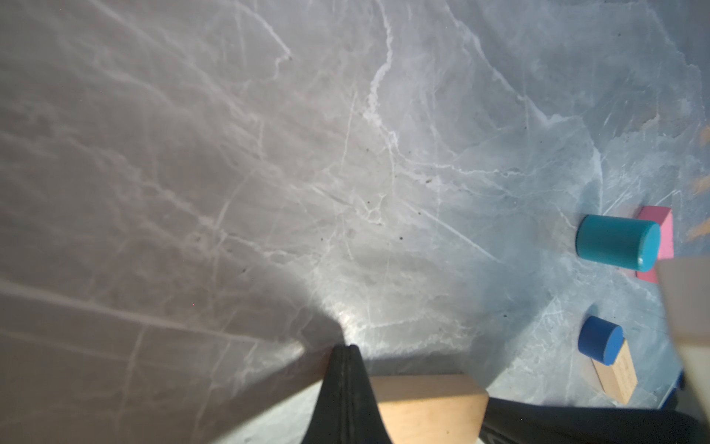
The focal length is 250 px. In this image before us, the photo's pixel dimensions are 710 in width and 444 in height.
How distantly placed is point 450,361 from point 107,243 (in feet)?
0.481

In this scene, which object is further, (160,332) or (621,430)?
(621,430)

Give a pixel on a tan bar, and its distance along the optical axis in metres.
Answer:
[430, 403], 0.105 metres

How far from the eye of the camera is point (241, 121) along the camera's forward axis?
0.239ft

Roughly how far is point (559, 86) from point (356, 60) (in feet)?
0.421

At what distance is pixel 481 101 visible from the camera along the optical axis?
11.4cm

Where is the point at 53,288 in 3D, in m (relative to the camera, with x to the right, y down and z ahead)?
(-0.071, 0.016, 0.060)

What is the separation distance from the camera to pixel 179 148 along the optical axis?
0.221 feet

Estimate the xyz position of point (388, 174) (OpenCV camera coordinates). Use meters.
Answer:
(0.017, -0.016, 0.097)

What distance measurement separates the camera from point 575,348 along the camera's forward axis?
0.639 ft

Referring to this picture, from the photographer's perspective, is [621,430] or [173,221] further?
[621,430]

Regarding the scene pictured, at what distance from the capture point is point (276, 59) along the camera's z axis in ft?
0.245

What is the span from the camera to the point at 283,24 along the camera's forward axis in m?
0.074

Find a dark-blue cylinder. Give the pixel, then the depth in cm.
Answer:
(599, 340), 18.5 cm

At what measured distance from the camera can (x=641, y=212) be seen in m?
0.213

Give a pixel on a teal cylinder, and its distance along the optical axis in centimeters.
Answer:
[615,242], 15.4 centimeters

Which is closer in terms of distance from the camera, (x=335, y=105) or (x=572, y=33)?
(x=335, y=105)

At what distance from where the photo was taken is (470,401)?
0.117 metres

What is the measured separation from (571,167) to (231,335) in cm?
20.4

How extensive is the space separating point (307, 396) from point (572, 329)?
0.208 metres
